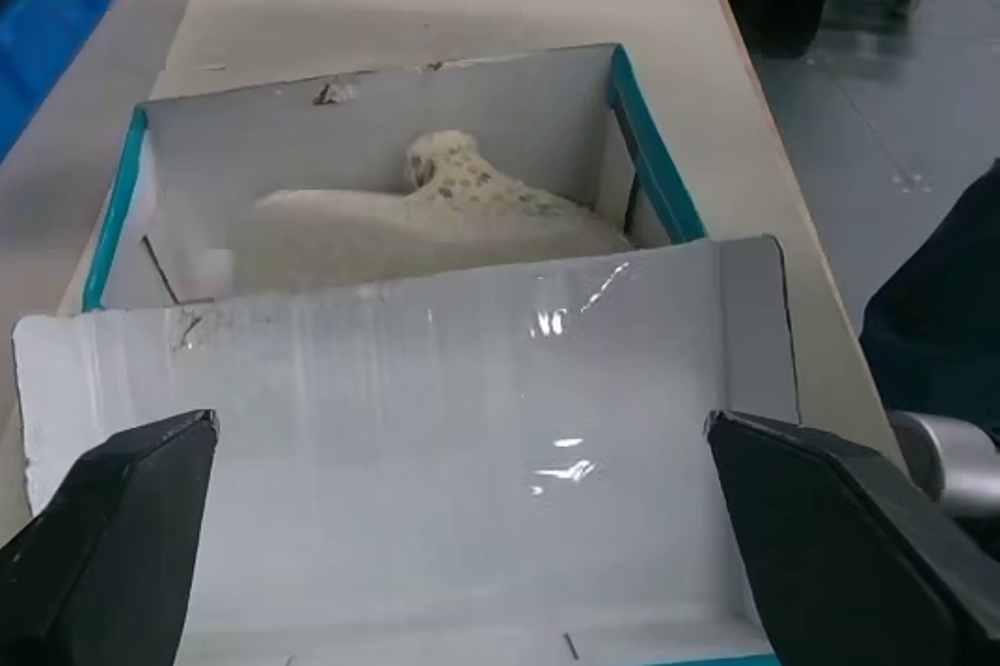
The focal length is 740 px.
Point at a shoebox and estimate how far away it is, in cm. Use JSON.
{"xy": [468, 514], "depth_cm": 23.8}
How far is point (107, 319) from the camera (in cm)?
23.5
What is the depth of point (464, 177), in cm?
30.9
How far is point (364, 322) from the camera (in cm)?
23.9
